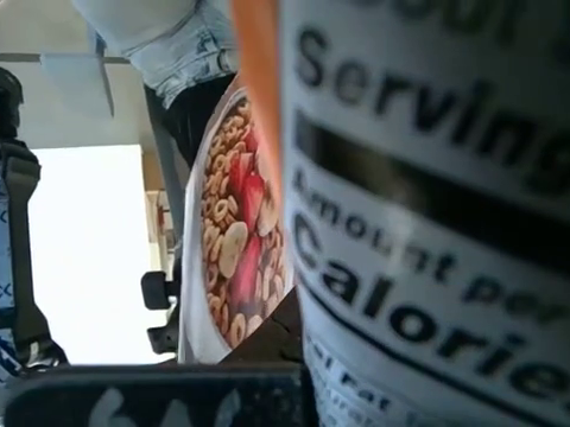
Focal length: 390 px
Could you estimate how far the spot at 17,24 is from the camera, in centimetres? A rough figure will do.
Approx. 139 centimetres.
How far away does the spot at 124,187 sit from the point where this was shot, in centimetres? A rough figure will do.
Approx. 230 centimetres.
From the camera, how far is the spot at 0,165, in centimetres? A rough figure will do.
Approx. 51 centimetres.
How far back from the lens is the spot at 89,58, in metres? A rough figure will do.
Approx. 0.71 metres.
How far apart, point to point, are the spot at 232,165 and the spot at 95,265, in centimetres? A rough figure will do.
Approx. 224 centimetres.
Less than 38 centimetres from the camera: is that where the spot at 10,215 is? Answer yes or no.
No.
